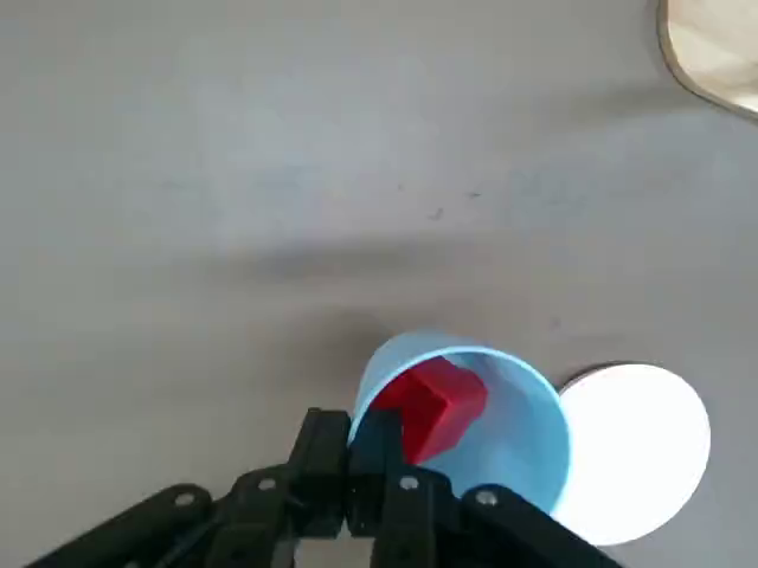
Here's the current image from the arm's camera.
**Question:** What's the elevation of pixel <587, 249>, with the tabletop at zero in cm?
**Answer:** 0.0 cm

